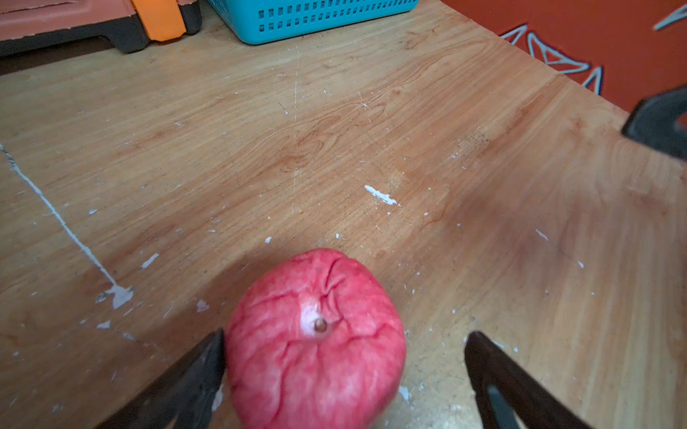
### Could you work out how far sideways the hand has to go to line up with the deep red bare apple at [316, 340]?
Left 1.1 cm

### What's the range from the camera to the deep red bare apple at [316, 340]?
8.6 cm

